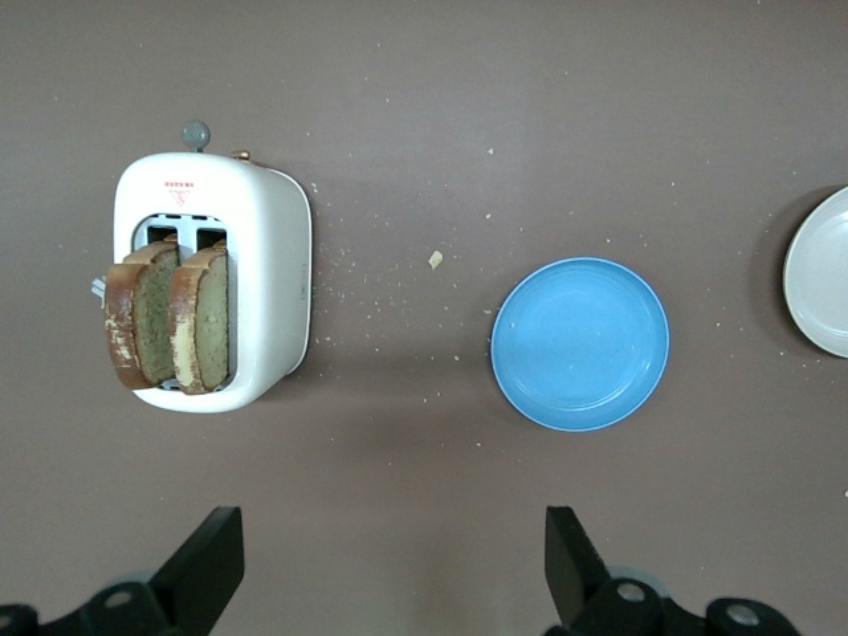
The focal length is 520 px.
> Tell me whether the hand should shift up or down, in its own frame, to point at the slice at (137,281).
Up.
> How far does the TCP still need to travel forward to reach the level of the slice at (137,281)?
20.9 centimeters.
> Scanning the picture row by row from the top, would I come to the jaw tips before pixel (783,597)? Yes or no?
Yes.
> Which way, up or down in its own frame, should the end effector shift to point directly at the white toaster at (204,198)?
Up.
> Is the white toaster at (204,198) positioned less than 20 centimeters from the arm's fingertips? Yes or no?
No.
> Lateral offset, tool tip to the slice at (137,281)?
20.0 centimeters to the left.
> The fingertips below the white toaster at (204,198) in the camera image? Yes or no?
Yes.
